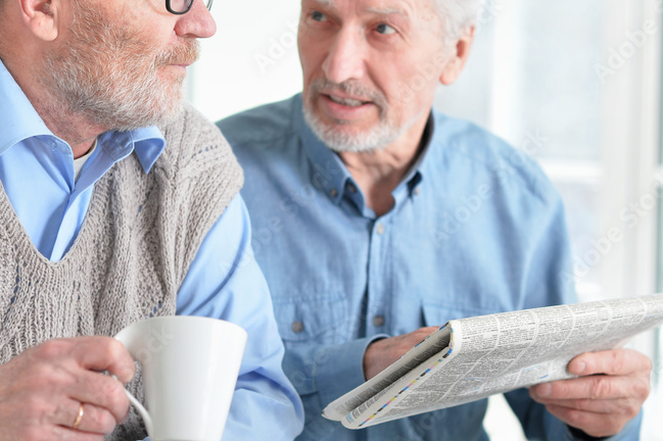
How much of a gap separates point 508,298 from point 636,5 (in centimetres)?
172

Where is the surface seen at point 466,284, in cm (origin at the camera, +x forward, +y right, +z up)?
(162, 23, -11)

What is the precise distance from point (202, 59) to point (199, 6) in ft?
7.78

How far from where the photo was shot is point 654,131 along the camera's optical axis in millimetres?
3005

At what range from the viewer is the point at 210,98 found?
364 cm

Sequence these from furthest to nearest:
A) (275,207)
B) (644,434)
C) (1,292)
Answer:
(644,434), (275,207), (1,292)

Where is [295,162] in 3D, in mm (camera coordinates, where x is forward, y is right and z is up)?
(1636, -60, 98)

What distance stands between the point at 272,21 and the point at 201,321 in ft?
9.50

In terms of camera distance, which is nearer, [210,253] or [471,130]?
[210,253]

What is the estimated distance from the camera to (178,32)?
48.8 inches

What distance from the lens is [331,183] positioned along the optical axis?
1.60m

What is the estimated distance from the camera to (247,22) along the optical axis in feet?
11.8

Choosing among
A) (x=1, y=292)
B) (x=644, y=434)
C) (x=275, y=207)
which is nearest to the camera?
(x=1, y=292)

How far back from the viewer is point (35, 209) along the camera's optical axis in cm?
121

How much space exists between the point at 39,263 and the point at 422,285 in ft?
2.17

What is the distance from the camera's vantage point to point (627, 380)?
1.28 meters

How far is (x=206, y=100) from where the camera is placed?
3640 mm

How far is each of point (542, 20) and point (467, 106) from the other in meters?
0.41

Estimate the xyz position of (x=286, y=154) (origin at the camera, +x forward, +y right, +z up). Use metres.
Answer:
(1.65, -0.08, 0.11)

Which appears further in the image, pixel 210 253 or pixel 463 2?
pixel 463 2

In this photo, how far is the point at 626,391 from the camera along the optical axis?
1.27 metres

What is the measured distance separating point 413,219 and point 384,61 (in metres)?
0.27
